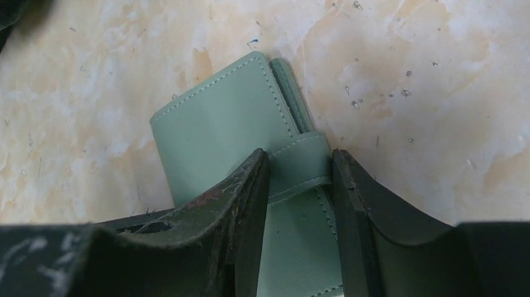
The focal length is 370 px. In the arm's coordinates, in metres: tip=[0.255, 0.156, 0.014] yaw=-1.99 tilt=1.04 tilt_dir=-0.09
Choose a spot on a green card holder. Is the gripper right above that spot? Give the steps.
Green card holder: at (239, 115)
Going straight down, the gripper lands at: (303, 157)
Offset right in the picture ≈ -0.031 m
Offset up in the picture ≈ 0.017 m
Picture right, in the arm's axes = (cos(yaw), sin(yaw)) = (cos(-1.99), sin(-1.99)) = (-0.407, -0.913)
Picture up, in the arm's axes = (-sin(yaw), cos(yaw)) = (0.913, -0.407)
Move = offset right × picture right + offset up × picture up = -0.031 × (-0.407, -0.913) + 0.017 × (0.913, -0.407) = (0.028, 0.021) m
Goal = tip + move = (0.255, 0.156) + (0.028, 0.021) = (0.283, 0.177) m
Length of the move = √(0.028² + 0.021²) = 0.035 m
Lined up (within 0.02 m)? 0.035 ≥ 0.02, so no
